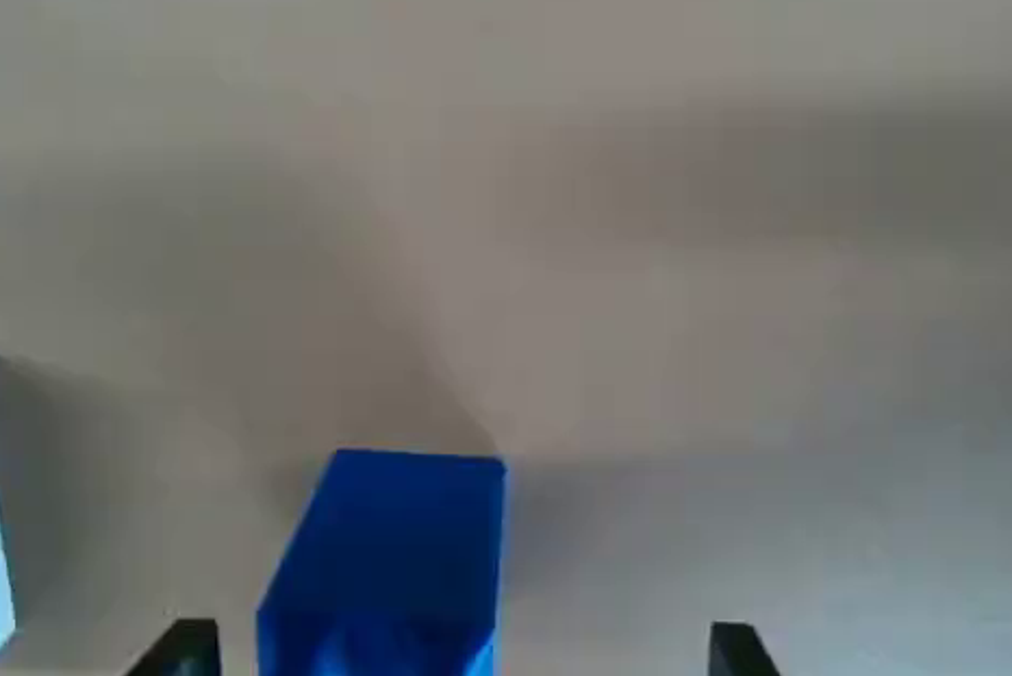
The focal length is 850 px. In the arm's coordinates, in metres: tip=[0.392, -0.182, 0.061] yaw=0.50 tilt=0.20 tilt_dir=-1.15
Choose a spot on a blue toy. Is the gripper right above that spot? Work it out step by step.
Blue toy: pixel (381, 653)
Spot straight below the gripper: (469, 635)
Error right in the image: about -0.016 m
Error up in the image: about 0.000 m
Image right, in the arm's axes = (cos(yaw), sin(yaw)) = (cos(0.50), sin(0.50)) = (0.878, 0.479)
Image up, in the arm's axes = (-sin(yaw), cos(yaw)) = (-0.479, 0.878)
Move = error right * image right + error up * image up = -0.016 * (0.878, 0.479) + 0.000 * (-0.479, 0.878) = (-0.014, -0.008) m
Goal = tip + move = (0.392, -0.182) + (-0.014, -0.008) = (0.378, -0.190) m
Length of the move = sqrt((-0.014)^2 + (-0.008)^2) = 0.016 m
Lined up (within 0.02 m)? 0.016 < 0.02, so yes
